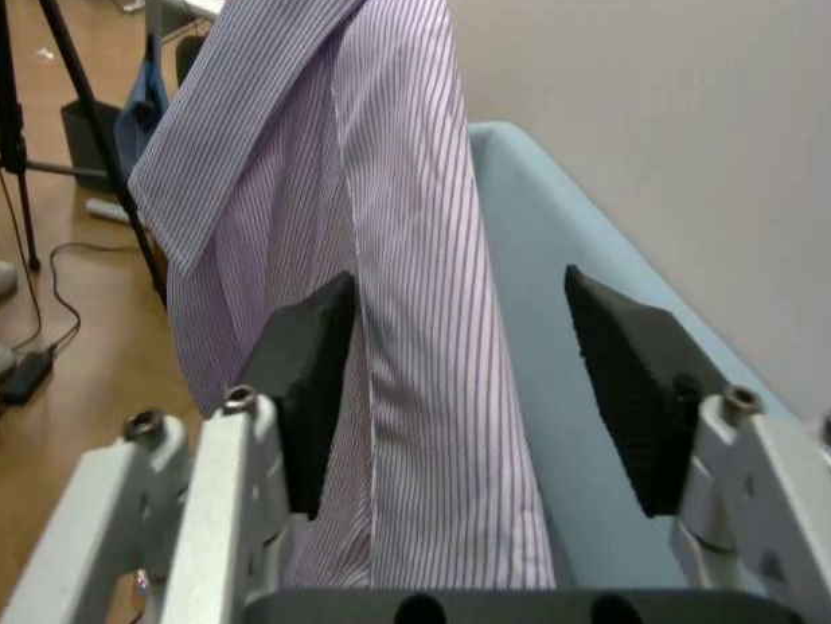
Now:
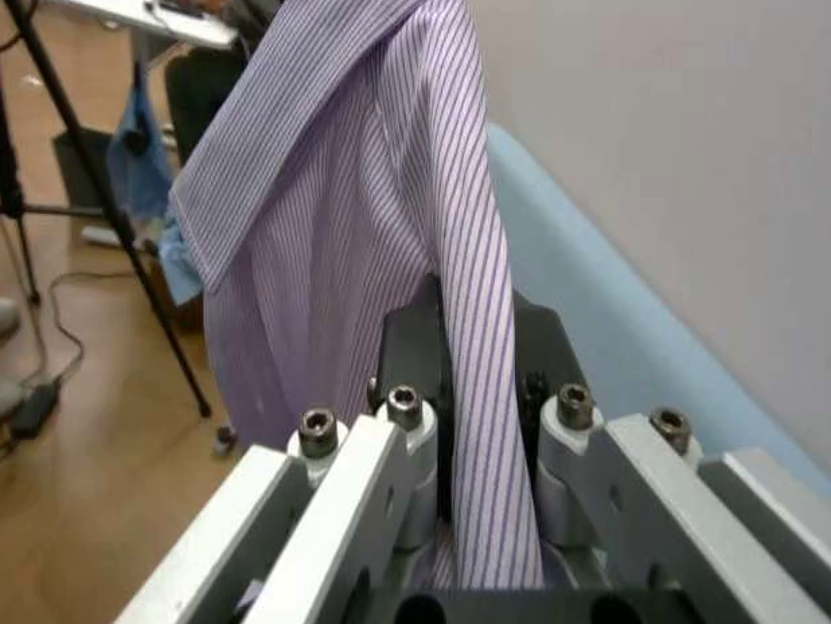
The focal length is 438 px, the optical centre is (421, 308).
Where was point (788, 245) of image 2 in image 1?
[827, 249]
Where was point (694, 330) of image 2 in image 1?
[719, 336]
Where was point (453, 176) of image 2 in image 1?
moved
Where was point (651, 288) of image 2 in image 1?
[672, 292]
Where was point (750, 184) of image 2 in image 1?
[785, 186]
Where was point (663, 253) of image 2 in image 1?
[687, 256]
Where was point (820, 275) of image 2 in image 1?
out of view
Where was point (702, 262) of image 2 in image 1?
[729, 266]
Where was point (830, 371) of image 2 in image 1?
out of view
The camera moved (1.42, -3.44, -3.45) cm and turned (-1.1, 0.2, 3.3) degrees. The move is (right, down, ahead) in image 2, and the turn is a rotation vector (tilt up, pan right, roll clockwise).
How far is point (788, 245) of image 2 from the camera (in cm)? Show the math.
Match in image 1: (827, 249)
Lens distortion: small, but non-square pixels can throw off triangulation
Depth ~ 60.0 cm
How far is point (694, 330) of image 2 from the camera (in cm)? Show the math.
Match in image 1: (719, 336)
Lens distortion: small
Corrected for the turn = (719, 336) rotated by (1.1, -0.2, -3.3) degrees = (717, 310)
Disparity in x = 717 - 694 = 23 px
Pixels from centre = 717 - 421 = 296 px
Depth = (focal length * move right - pixels from centre * move ahead) / disparity = (438 * 1.42 - 296 * (-3.45)) / 23 = (621.96 - (-1021.2)) / 23 = 1643.16 / 23 = 71.4 cm
